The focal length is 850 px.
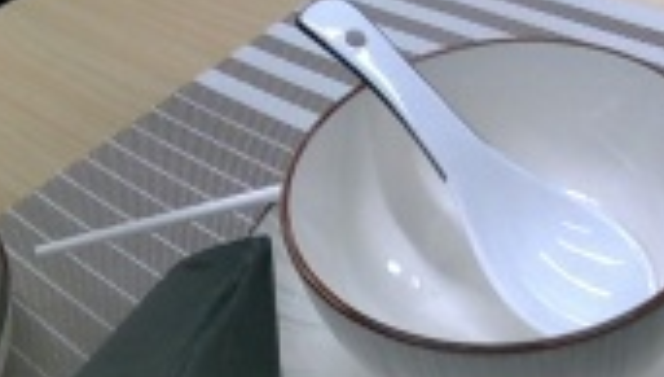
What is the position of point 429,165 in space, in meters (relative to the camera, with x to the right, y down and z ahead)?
(0.029, -0.007, 0.250)

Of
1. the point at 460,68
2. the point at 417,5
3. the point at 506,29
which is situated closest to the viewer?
the point at 460,68

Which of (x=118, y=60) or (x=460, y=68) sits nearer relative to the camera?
(x=460, y=68)

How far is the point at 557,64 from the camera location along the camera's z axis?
24.7 cm

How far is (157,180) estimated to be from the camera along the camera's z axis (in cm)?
36.4

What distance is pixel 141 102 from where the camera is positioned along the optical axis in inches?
16.15

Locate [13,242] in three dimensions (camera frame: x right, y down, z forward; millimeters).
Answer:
(-124, 22, 355)

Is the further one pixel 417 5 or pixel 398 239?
pixel 417 5

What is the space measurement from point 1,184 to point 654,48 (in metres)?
0.289

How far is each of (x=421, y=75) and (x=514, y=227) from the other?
0.170ft

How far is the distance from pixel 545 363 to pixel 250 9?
1.062 feet

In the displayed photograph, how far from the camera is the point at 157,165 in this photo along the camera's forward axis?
0.371 metres

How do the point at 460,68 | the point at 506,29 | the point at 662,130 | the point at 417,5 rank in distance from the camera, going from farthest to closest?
the point at 417,5, the point at 506,29, the point at 460,68, the point at 662,130

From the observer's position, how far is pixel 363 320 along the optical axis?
0.185m

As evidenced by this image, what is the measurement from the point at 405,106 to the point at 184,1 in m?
0.266

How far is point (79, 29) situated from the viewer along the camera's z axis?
47.7 cm

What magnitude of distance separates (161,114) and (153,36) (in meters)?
0.074

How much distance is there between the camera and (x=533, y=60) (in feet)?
0.822

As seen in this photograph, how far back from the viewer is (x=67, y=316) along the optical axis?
0.316 metres

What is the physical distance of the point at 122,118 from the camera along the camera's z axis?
0.405 m

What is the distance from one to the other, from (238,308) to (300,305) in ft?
0.654

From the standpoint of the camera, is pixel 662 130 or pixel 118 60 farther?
pixel 118 60

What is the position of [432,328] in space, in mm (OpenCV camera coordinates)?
(31, 42, 251)
